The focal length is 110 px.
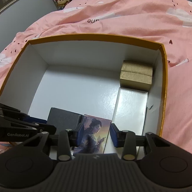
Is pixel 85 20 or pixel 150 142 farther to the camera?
pixel 85 20

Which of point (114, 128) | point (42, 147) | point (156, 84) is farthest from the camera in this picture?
point (156, 84)

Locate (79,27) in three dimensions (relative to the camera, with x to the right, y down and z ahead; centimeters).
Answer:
(-6.1, -24.2, 33.6)

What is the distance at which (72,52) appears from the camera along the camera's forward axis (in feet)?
0.750

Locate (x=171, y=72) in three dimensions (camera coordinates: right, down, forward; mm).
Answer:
(161, -52, 191)

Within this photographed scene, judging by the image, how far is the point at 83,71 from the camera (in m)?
0.278

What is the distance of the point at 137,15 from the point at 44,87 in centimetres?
37.4

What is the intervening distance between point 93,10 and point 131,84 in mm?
388

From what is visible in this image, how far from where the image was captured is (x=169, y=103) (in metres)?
0.155

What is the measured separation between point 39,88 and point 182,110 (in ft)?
1.116

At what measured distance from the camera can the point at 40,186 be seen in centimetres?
3.1

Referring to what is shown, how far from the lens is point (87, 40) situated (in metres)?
0.183

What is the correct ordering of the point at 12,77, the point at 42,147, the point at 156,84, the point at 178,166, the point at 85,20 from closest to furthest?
the point at 178,166 < the point at 42,147 < the point at 156,84 < the point at 12,77 < the point at 85,20

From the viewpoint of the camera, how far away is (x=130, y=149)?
0.065 metres

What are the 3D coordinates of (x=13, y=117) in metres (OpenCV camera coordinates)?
(-0.153, 0.038, 0.161)

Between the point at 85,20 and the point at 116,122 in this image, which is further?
the point at 85,20

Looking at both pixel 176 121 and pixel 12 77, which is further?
pixel 12 77

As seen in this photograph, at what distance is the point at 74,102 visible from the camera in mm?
253

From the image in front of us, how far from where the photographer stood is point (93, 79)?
263mm

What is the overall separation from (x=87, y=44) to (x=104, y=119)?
145 millimetres

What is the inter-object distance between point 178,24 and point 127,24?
21.7 cm

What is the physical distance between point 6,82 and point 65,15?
38.2cm

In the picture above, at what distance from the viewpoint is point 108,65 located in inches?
9.36
